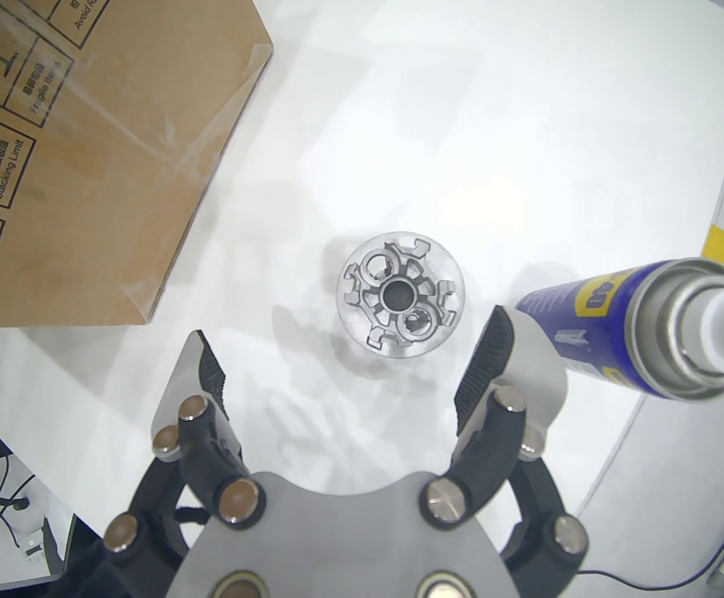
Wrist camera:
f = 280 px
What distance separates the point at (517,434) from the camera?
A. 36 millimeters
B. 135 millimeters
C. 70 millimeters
C. 70 millimeters

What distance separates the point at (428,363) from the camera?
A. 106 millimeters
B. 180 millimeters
B. 180 millimeters

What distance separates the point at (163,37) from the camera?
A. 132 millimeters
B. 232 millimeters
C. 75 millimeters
A. 132 millimeters

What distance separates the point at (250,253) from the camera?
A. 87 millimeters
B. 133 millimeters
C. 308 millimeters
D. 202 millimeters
D. 202 millimeters

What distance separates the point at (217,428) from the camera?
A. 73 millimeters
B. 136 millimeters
A. 73 millimeters

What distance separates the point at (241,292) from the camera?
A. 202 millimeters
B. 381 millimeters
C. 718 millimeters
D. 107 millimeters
A. 202 millimeters

